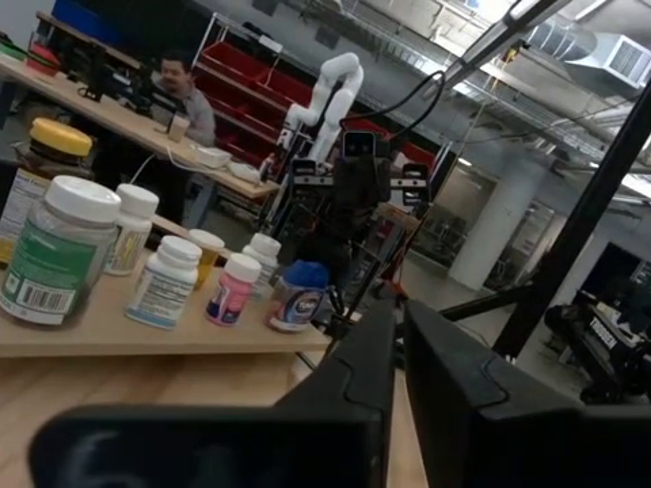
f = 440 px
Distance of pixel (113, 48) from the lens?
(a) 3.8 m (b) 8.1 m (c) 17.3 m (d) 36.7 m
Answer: a
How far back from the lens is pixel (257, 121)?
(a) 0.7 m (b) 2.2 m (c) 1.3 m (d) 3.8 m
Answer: d
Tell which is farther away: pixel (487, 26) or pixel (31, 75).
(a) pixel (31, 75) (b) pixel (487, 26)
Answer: b
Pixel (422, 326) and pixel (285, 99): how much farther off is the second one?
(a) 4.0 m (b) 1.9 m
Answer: a
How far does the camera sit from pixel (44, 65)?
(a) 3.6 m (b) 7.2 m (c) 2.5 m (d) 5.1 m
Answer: c
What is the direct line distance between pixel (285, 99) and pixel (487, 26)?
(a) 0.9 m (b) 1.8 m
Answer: b
